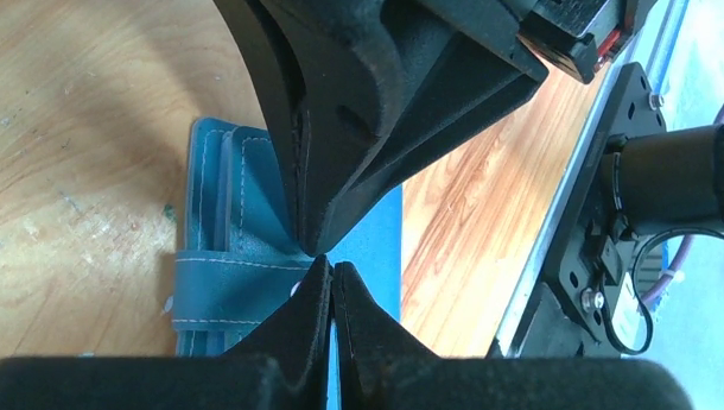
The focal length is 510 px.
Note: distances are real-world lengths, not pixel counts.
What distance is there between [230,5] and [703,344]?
0.513 meters

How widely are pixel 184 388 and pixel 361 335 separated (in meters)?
0.060

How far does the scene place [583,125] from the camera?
1.078ft

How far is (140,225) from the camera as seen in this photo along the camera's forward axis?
0.461 feet

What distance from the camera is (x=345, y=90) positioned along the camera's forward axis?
0.075 m

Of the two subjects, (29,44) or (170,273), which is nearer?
(29,44)

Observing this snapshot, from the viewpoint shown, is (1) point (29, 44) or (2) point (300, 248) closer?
(1) point (29, 44)

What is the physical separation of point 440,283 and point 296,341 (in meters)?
0.146

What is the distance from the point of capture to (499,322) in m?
0.252

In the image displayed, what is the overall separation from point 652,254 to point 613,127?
9.8 cm

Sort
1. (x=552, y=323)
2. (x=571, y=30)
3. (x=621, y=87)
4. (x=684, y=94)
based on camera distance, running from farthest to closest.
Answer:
(x=684, y=94) > (x=621, y=87) > (x=552, y=323) > (x=571, y=30)

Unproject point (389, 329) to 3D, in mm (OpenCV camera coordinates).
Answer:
(5, 23, 94)

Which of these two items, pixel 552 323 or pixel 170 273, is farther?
pixel 552 323

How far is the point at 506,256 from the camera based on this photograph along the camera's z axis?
260 millimetres

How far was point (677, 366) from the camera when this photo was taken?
1.337ft

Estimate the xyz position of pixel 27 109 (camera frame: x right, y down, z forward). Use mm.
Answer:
(-84, -24, 124)

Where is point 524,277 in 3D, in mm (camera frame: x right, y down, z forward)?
(84, 38, 272)

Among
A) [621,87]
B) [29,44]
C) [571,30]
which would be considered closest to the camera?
[571,30]

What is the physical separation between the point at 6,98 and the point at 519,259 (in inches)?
9.06

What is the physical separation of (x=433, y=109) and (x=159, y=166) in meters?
0.081

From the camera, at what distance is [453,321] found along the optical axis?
23.0cm

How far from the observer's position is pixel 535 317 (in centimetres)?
27.6

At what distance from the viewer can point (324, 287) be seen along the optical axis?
122 millimetres
